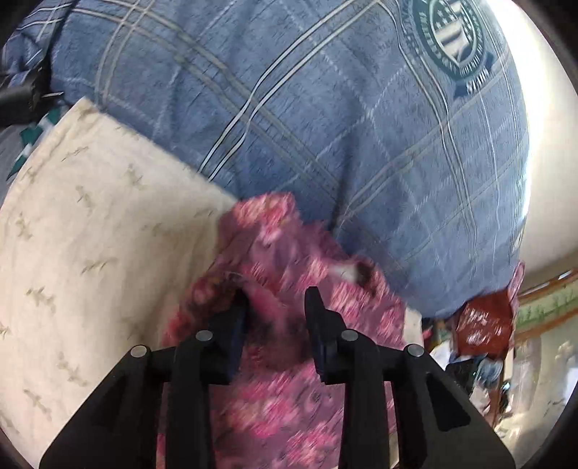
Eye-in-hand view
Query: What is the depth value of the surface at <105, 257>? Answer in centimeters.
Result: 11.8
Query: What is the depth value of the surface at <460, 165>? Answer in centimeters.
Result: 18.6
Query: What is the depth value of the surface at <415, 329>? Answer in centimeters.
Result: 44.3
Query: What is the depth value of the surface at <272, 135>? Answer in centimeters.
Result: 16.8
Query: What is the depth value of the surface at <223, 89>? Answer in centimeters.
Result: 13.6
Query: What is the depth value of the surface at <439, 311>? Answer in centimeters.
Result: 49.4
